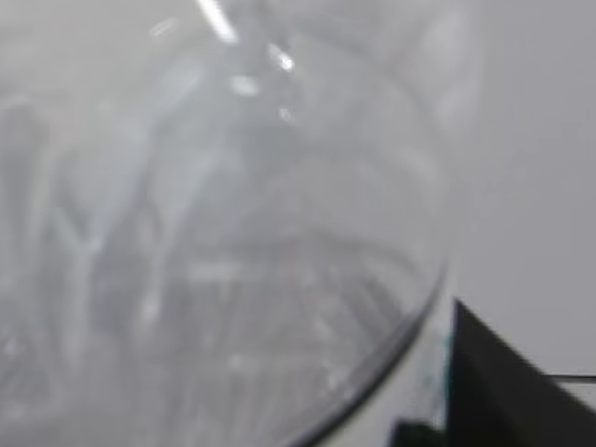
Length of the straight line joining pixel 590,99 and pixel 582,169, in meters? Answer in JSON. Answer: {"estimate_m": 0.03}
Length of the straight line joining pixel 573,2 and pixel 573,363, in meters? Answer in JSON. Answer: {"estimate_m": 0.15}
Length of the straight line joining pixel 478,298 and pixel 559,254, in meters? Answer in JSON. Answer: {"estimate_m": 0.04}
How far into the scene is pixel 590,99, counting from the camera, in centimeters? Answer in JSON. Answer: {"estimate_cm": 33}
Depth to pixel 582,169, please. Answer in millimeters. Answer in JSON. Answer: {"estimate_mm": 325}
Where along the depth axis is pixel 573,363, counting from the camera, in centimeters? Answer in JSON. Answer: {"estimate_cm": 32}
